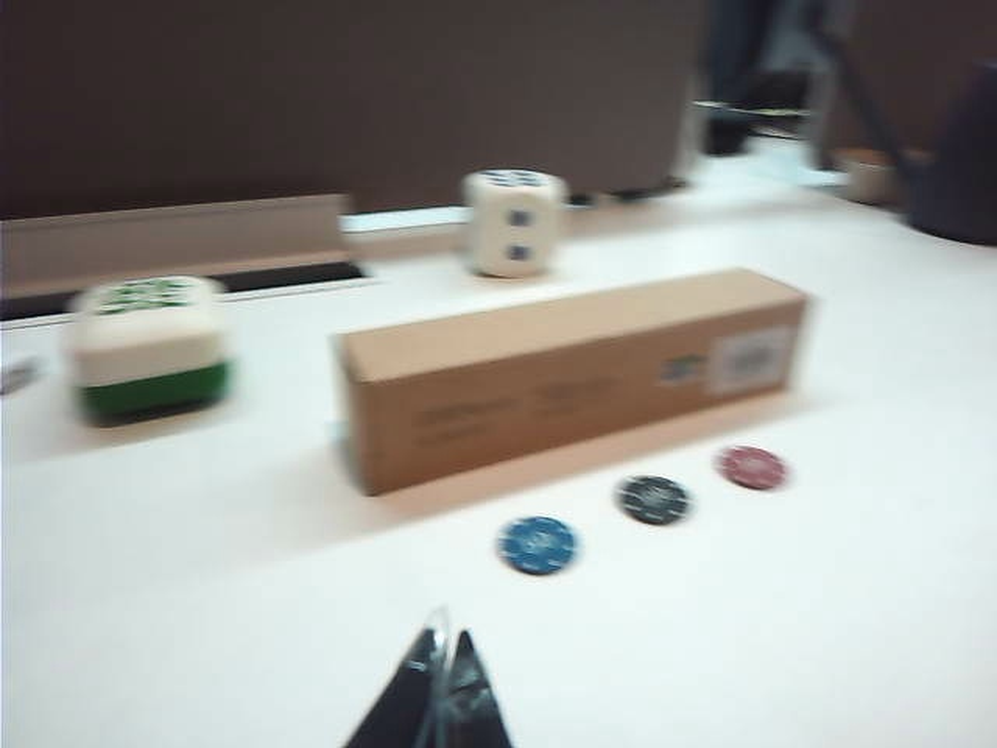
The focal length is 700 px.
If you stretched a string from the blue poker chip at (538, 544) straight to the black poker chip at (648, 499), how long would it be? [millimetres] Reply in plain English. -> The actual distance between the blue poker chip at (538, 544) and the black poker chip at (648, 499) is close to 69 mm.
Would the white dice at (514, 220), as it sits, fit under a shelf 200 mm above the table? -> Yes
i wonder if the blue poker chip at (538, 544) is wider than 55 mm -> No
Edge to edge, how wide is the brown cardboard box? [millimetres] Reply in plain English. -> The width of the brown cardboard box is 85 mm.
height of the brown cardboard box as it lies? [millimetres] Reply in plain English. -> In this pose, the height of the brown cardboard box is 67 mm.
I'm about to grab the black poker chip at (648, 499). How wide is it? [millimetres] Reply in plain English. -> The real width of the black poker chip at (648, 499) is roughly 37 mm.
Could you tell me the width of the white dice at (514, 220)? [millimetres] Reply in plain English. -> The breadth of the white dice at (514, 220) is about 82 mm.
